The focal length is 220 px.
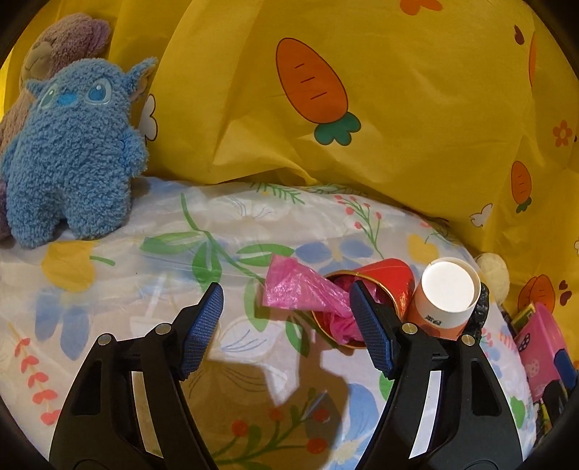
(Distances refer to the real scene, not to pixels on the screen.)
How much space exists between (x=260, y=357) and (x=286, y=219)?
0.510 ft

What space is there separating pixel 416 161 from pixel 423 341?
278 millimetres

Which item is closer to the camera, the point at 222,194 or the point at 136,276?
the point at 136,276

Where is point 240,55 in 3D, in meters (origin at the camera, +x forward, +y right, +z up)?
(0.136, -0.038, 0.144)

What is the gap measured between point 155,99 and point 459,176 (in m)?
0.40

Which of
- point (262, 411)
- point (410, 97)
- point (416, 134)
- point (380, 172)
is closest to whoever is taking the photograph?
point (262, 411)

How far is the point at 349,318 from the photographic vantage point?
0.14 meters

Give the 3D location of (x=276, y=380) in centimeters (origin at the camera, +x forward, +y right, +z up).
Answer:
(12.8, -0.7, -10.5)

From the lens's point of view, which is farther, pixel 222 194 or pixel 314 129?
pixel 314 129

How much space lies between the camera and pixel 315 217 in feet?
0.88

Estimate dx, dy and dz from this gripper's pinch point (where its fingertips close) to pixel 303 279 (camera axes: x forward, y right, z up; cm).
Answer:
(1.3, 1.2, 0.3)

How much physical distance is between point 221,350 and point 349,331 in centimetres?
9.0

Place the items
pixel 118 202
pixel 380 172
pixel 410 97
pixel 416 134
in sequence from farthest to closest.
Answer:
pixel 380 172, pixel 416 134, pixel 410 97, pixel 118 202

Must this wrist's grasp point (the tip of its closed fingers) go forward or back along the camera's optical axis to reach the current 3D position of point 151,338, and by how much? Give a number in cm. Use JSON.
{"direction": "back", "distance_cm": 6.7}

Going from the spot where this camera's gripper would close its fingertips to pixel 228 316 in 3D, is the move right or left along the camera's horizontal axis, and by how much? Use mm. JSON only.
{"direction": "left", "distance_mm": 45}

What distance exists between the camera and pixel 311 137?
295mm

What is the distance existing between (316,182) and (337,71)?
173mm

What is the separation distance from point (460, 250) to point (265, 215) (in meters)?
0.37

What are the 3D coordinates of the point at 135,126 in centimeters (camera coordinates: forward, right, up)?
(19.2, -17.7, 12.2)

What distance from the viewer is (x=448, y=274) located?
13.2 cm

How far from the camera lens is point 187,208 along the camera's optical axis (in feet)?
0.73

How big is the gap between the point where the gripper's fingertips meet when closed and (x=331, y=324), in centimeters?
4.5

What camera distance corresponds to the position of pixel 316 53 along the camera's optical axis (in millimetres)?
210

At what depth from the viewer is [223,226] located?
218mm

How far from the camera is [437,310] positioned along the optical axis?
117 mm

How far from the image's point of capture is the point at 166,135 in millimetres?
191
